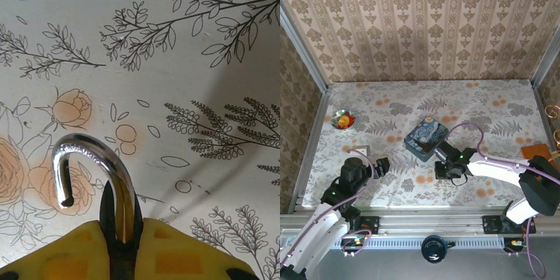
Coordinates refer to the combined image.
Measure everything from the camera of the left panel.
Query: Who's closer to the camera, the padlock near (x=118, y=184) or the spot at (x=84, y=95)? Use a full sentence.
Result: Measured from the camera, the closer of the padlock near (x=118, y=184) and the spot at (x=84, y=95) is the padlock near (x=118, y=184).
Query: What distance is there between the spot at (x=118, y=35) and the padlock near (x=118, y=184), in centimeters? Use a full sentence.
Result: The Euclidean distance from the spot at (x=118, y=35) to the padlock near (x=118, y=184) measures 6.0 centimeters.
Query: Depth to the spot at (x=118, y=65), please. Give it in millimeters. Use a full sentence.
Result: The spot at (x=118, y=65) appears at a camera distance of 115 millimeters.
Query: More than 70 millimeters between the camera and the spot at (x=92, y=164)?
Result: Yes.
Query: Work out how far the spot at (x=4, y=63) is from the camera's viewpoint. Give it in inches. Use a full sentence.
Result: The spot at (x=4, y=63) appears at a camera distance of 5.0 inches.
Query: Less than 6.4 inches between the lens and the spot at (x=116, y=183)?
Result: Yes.
